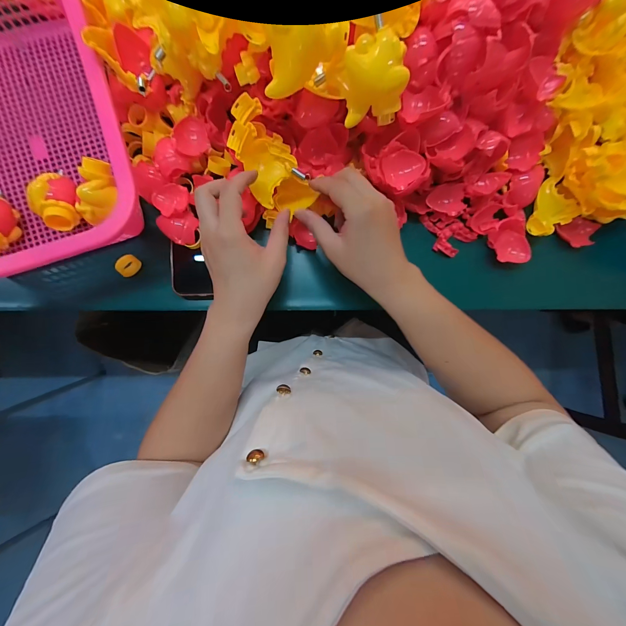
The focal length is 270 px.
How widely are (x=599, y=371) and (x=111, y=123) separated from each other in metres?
1.467

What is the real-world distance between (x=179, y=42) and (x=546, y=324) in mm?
1432

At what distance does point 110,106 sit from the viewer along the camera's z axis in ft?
0.811

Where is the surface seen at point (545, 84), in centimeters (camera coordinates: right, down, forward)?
(25.5, -25.0, 29.6)

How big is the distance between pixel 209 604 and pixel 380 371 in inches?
9.22

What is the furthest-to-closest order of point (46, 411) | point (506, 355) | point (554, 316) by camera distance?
1. point (554, 316)
2. point (46, 411)
3. point (506, 355)

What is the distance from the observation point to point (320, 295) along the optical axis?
1.349 feet

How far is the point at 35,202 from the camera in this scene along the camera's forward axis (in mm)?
282

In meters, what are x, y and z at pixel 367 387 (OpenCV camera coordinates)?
(0.054, 0.073, 0.267)

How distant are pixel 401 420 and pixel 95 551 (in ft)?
0.762

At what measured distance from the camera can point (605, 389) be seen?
0.967 meters

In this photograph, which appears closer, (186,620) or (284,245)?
(186,620)

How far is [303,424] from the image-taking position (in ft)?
0.698

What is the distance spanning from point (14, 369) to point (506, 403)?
161.5 cm

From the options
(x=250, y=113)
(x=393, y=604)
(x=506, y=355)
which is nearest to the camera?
(x=393, y=604)

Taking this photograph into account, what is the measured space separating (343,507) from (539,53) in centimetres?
46.1

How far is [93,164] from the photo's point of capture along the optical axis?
0.292 metres

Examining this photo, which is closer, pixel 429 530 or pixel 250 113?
pixel 429 530

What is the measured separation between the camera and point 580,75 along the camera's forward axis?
30.5 cm

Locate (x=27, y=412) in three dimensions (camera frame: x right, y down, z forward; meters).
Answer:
(-0.974, 0.341, 0.922)

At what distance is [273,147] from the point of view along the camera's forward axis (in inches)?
10.87

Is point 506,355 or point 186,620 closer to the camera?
point 186,620

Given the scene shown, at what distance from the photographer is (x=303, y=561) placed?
135mm
